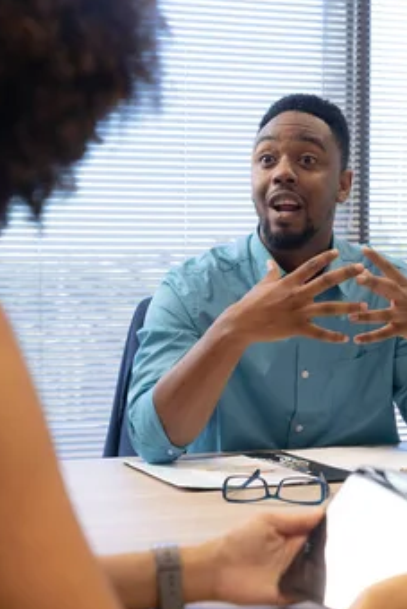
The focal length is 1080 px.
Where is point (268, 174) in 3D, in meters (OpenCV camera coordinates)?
(0.15, -0.29, 2.46)

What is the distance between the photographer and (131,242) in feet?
11.1

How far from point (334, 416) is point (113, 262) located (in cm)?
122

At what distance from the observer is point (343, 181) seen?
103 inches

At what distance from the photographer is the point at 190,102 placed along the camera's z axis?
3465 millimetres

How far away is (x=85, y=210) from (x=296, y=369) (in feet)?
3.90

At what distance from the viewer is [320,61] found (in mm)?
3639

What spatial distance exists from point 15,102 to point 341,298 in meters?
1.90

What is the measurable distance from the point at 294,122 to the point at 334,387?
2.02ft

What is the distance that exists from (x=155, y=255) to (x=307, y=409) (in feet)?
3.96

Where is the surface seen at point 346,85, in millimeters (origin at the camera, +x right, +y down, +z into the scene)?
(490, -749, 3696)

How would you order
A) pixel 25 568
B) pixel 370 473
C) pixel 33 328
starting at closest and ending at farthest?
pixel 25 568 → pixel 370 473 → pixel 33 328

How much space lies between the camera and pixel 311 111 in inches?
100

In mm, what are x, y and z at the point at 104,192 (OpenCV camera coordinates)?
(-302, -343, 3348)

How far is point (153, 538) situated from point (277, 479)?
0.41 metres

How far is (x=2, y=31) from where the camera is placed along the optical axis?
69 cm

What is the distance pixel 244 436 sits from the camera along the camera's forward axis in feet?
7.54

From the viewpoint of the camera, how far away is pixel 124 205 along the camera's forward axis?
3.38 metres

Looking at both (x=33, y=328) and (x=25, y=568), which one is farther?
(x=33, y=328)

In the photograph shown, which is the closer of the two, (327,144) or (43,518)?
(43,518)

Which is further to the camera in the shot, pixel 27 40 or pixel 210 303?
pixel 210 303

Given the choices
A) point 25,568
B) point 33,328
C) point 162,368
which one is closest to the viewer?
point 25,568

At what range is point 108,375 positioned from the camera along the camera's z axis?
3405mm
